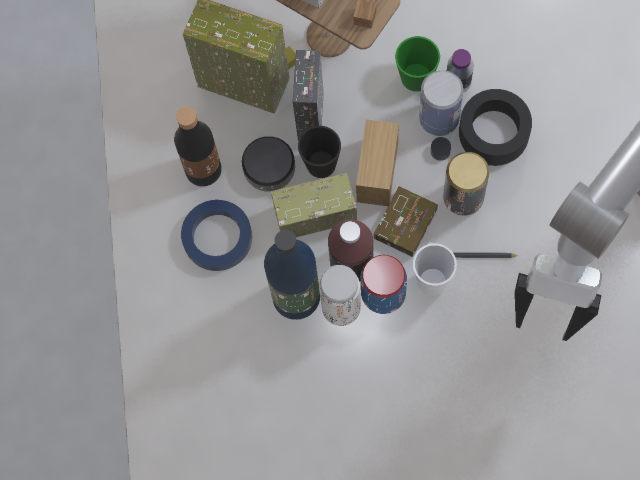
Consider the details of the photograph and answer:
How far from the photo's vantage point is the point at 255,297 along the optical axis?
7.837 feet

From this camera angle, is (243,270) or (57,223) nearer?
(243,270)

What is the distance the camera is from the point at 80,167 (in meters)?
3.384

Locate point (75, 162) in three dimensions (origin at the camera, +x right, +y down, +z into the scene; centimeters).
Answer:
(-54.8, -17.4, 338.8)

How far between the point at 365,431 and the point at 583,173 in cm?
54.6

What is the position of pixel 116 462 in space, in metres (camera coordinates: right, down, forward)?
(-0.429, 0.469, 3.184)

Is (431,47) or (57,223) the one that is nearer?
(431,47)

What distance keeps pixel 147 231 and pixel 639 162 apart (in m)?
0.860

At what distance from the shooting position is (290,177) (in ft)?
7.967

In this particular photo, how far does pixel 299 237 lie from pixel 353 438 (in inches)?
13.18

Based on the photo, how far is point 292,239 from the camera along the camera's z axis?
6.888 ft

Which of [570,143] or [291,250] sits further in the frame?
[570,143]

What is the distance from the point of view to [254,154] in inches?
95.39

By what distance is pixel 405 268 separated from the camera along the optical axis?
2.394m

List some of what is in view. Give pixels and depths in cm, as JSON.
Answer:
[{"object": "cup", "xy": [319, 150], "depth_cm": 245.0}]

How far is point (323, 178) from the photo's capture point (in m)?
2.365

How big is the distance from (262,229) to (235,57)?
288 millimetres

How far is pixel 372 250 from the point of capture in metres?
2.304
